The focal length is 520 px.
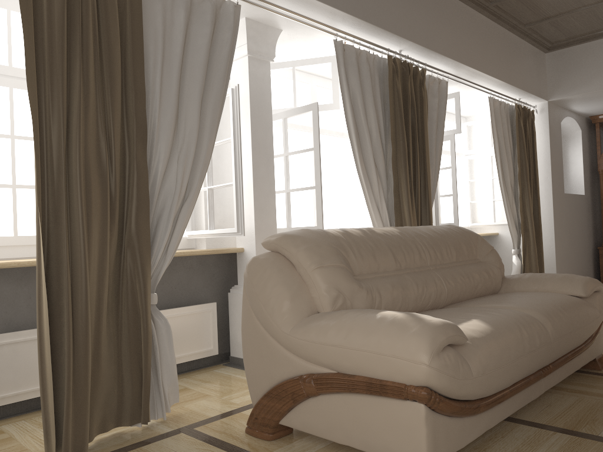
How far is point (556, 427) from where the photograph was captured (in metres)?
2.24

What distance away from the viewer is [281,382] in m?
2.19

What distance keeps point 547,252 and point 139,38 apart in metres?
5.25

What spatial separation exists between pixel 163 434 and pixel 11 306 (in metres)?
1.10

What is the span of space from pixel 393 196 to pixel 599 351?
1726 millimetres

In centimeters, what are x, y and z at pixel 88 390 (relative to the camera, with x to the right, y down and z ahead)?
(-88, 68, 215)

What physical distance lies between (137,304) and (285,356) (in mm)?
755

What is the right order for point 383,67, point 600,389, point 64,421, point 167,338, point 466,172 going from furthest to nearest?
1. point 466,172
2. point 383,67
3. point 600,389
4. point 167,338
5. point 64,421

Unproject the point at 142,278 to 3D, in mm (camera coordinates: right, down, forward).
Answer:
(-730, 242, 2393)

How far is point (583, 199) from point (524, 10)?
302 centimetres

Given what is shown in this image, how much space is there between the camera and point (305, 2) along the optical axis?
3207 millimetres

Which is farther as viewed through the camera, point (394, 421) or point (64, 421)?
point (64, 421)

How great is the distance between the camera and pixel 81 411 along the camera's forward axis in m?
2.14

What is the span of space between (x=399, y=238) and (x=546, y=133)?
163 inches

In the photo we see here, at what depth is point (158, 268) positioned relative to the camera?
8.51 ft

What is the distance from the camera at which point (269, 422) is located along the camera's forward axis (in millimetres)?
2206

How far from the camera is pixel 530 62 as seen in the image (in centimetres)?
570

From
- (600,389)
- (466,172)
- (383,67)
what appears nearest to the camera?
(600,389)

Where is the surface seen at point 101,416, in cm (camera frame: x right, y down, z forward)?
(-89, 85, 232)

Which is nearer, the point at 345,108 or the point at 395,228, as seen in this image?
the point at 395,228

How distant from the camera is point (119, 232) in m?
2.43

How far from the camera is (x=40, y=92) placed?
84.7 inches

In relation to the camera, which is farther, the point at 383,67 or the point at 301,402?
the point at 383,67
